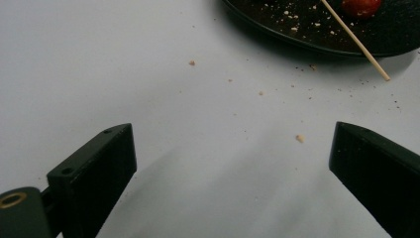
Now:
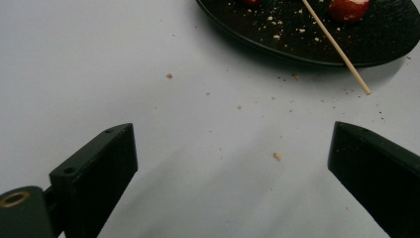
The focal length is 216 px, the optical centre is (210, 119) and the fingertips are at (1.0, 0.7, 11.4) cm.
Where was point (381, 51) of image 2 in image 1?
[396, 43]
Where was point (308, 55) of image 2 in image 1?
[326, 44]
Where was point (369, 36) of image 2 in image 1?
[383, 30]
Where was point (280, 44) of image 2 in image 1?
[299, 35]
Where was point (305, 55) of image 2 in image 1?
[323, 44]
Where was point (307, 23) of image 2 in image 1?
[322, 18]
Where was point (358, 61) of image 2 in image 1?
[374, 52]
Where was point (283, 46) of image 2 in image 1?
[301, 37]
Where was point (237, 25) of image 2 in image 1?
[256, 17]
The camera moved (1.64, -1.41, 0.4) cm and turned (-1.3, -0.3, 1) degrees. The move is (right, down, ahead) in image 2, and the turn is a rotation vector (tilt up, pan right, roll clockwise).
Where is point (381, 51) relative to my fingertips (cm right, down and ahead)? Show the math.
Match in image 1: (396, 43)
Lens distortion: small
Corrected for the turn = (396, 43) rotated by (1.3, 0.3, -1) degrees = (398, 34)
Parallax in x = 398 - 381 = 17 px
Pixels from centre = 398 - 210 = 188 px
Depth = (focal length * move right - pixels from centre * move ahead) / parallax = (216 * 1.64 - 188 * 0.4) / 17 = (354.24 - 75.2) / 17 = 279.04 / 17 = 16.4 cm
Right of the camera: about 13.2 cm
Down from the camera: about -5.2 cm
Offset = (right, down, depth) - fingertips = (13.2, -5.2, 16.4) - (1.0, 0.7, 11.4) = (12.2, -5.9, 5.0) cm
Between the fingers? no
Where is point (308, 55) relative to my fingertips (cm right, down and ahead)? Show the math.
Match in image 1: (326, 44)
Lens distortion: small
Corrected for the turn = (326, 44) rotated by (1.3, 0.3, -1) degrees = (327, 36)
Parallax in x = 327 - 308 = 19 px
Pixels from centre = 327 - 210 = 117 px
Depth = (focal length * move right - pixels from centre * move ahead) / parallax = (216 * 1.64 - 117 * 0.4) / 19 = (354.24 - 46.8) / 19 = 307.44 / 19 = 16.2 cm
Right of the camera = (x - centre x) * depth / focal length = (308 - 210) * 16.2 / 216 = 7.3 cm
Down from the camera = (y - centre y) * depth / focal length = (55 - 119) * 16.2 / 216 = -4.8 cm
Offset = (right, down, depth) - fingertips = (7.3, -4.8, 16.2) - (1.0, 0.7, 11.4) = (6.3, -5.5, 4.8) cm
Between the fingers? no
